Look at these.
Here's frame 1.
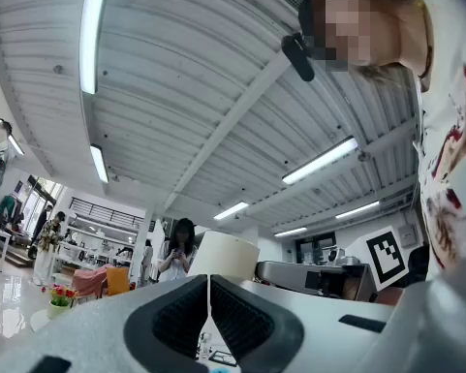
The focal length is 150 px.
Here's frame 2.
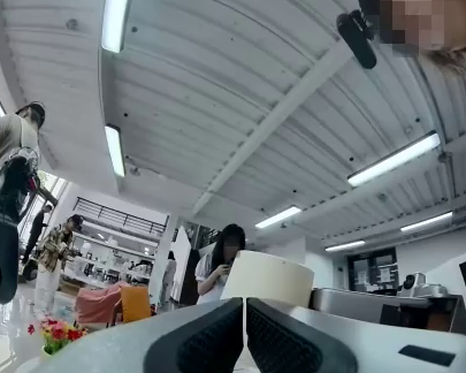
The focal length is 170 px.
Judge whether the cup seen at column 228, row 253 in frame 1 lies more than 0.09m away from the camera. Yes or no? yes
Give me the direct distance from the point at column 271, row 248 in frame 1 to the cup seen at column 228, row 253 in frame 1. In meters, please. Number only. 5.79
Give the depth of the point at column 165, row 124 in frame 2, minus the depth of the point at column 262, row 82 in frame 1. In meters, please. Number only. 0.93
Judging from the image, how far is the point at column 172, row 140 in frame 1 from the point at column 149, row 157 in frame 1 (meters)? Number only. 0.70
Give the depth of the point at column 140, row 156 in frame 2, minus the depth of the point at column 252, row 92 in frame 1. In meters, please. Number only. 1.48
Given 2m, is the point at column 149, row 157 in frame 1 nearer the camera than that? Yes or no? no
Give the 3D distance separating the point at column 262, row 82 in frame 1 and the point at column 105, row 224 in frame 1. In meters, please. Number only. 4.68
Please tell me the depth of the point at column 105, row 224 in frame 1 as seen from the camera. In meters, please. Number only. 3.05
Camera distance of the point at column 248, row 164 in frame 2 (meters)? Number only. 2.78
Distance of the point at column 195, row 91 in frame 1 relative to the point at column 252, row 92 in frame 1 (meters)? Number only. 0.67
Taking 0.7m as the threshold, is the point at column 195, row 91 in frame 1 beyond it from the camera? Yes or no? yes
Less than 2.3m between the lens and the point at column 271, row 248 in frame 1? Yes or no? no
